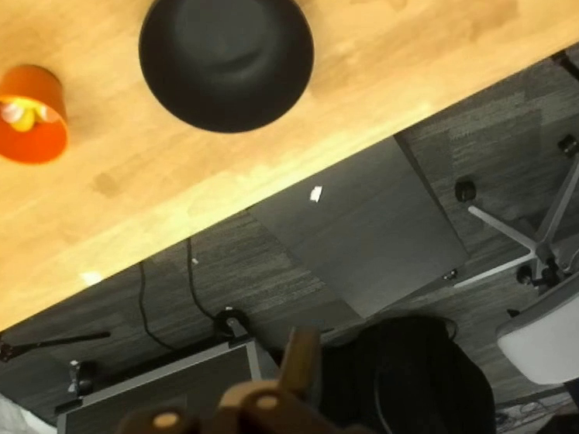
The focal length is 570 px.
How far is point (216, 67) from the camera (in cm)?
62.0
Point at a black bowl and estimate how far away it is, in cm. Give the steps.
Pixel: (225, 44)
Edges: (140, 64), (311, 64)
Span in pixels = 311 - 140 = 171 px
Actual span: about 17.2 cm
Depth = focal length * actual span / span in pixels = 570 * 17.2 / 171 = 57.3 cm
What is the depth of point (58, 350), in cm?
193.8
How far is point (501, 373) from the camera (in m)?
2.90
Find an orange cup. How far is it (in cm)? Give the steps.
Pixel: (29, 83)
Edges: (22, 65), (22, 163)
Span in pixels = 163 - 65 = 98 px
Actual span: about 9.7 cm
Depth = focal length * actual span / span in pixels = 570 * 9.7 / 98 = 56.4 cm
